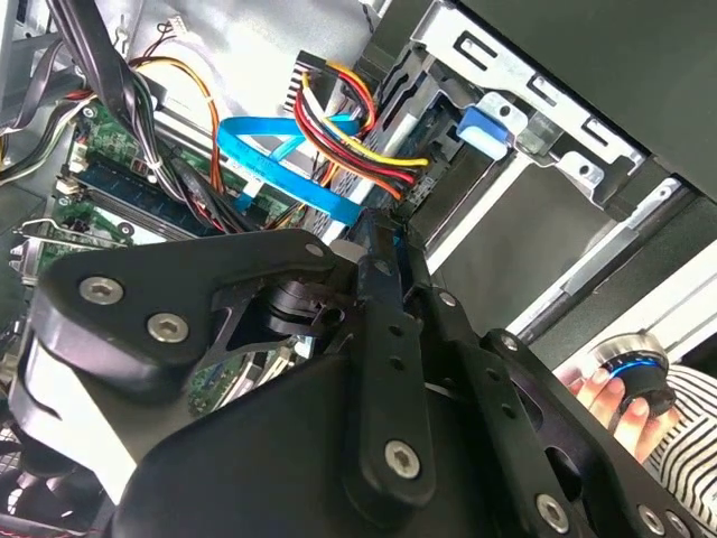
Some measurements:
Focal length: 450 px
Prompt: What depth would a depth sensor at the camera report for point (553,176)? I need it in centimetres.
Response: 22.5 cm

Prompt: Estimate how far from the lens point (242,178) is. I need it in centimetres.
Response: 27.0 cm

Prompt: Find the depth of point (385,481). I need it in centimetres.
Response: 5.9 cm

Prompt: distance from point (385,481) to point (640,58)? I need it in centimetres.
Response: 12.3 cm

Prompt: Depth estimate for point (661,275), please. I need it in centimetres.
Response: 15.3 cm

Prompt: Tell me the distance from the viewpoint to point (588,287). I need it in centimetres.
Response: 15.9 cm

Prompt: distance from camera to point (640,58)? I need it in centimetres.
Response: 11.6 cm

